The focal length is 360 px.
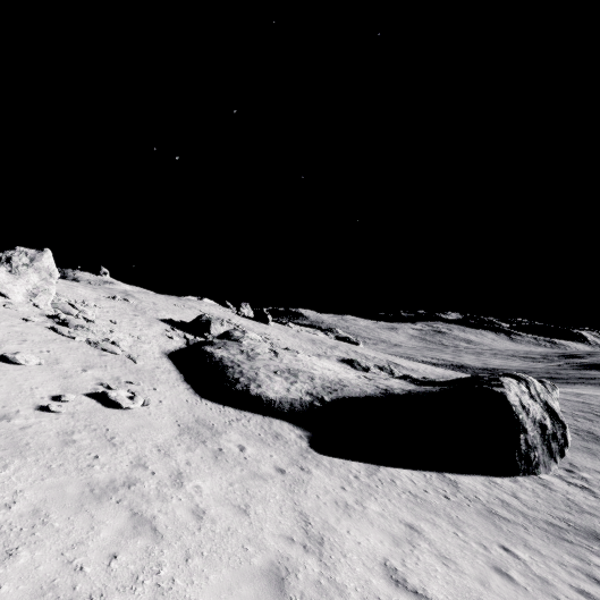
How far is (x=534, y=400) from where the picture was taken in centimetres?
2165

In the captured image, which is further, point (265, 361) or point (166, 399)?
point (265, 361)

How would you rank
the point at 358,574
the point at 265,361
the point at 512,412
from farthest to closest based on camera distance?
the point at 265,361
the point at 512,412
the point at 358,574

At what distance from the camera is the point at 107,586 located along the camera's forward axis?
5.41 m

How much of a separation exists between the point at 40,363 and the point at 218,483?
9.20 m

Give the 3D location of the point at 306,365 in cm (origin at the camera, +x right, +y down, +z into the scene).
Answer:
(58, 466, 2544)

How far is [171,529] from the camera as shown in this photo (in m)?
7.17

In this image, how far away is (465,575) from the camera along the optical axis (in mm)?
8000

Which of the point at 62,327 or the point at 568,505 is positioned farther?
the point at 62,327

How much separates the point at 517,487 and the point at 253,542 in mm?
15298

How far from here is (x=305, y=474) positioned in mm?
11926

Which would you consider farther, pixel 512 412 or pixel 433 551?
pixel 512 412

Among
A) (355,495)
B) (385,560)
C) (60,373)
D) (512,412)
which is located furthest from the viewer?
(512,412)

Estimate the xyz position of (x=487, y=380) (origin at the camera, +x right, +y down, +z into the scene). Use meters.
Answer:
(11.57, 5.01, 21.60)

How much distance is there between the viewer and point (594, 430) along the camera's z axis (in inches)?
1187

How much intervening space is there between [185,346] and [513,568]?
2342cm

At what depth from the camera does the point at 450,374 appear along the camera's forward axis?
55.4 meters

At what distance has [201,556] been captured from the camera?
657 cm

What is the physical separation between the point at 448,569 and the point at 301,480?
4685 millimetres

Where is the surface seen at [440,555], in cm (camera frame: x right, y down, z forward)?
(347, 627, 870)

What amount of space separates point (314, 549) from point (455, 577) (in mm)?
3231

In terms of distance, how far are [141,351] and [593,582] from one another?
71.2 ft

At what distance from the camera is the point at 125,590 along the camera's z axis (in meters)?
5.42
